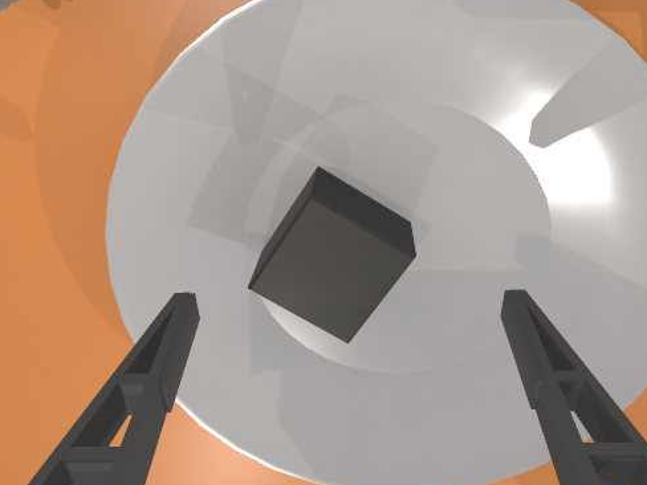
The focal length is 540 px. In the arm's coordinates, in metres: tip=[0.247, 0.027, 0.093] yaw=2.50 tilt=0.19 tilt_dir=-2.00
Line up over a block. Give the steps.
Block: at (334, 256)
Spot straight below the gripper: (351, 276)
Offset right in the picture ≈ -0.005 m
Offset up in the picture ≈ 0.006 m
Picture right, in the arm's axes = (cos(yaw), sin(yaw)) = (cos(2.50), sin(2.50)) = (-0.801, 0.598)
Picture up, in the arm's axes = (-sin(yaw), cos(yaw)) = (-0.598, -0.801)
Move = offset right · picture right + offset up · picture up = -0.005 · (-0.801, 0.598) + 0.006 · (-0.598, -0.801) = (0.000, -0.008) m
New position = tip + move = (0.247, 0.027) + (0.000, -0.008) = (0.247, 0.019) m
Distance to move = √(0.000² + (-0.008)²) = 0.008 m
Lined up before the move (within 0.02 m)? 0.008 < 0.02, so yes
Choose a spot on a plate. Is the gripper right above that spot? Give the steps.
Plate: at (481, 184)
Spot straight below the gripper: (351, 276)
Offset right in the picture ≈ 0.041 m
Offset up in the picture ≈ 0.019 m
Picture right, in the arm's axes = (cos(yaw), sin(yaw)) = (cos(2.50), sin(2.50)) = (-0.801, 0.598)
Picture up, in the arm's axes = (-sin(yaw), cos(yaw)) = (-0.598, -0.801)
Move = offset right · picture right + offset up · picture up = 0.041 · (-0.801, 0.598) + 0.019 · (-0.598, -0.801) = (-0.044, 0.009) m
New position = tip + move = (0.247, 0.027) + (-0.044, 0.009) = (0.203, 0.036) m
Distance to move = √((-0.044)² + 0.009²) = 0.045 m
Lined up (within 0.02 m)? 0.045 ≥ 0.02, so no
